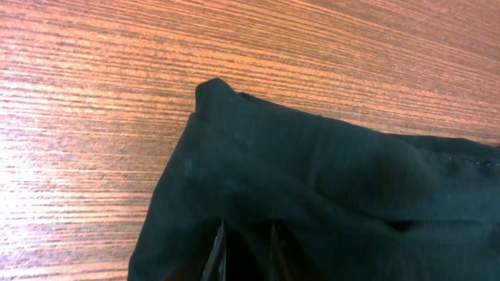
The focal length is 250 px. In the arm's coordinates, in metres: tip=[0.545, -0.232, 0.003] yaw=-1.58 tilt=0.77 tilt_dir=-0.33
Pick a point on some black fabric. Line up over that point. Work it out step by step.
Black fabric: at (383, 199)
Where the gripper would land: (238, 228)
Gap right in the picture ≈ 0.080 m
Gap up in the picture ≈ 0.014 m
Picture right, in the arm's axes = (cos(yaw), sin(yaw)) = (cos(-1.58), sin(-1.58)) = (-0.009, -1.000)
Picture up, in the arm's axes = (-sin(yaw), cos(yaw)) = (1.000, -0.009)
Move = gap right × picture right + gap up × picture up = 0.080 × (-0.009, -1.000) + 0.014 × (1.000, -0.009) = (0.013, -0.080) m
Goal = tip + move = (0.545, -0.232) + (0.013, -0.080) = (0.558, -0.312) m
Distance to move = √(0.013² + (-0.080)²) = 0.081 m
Lined up already (within 0.02 m)? 0.081 ≥ 0.02, so no
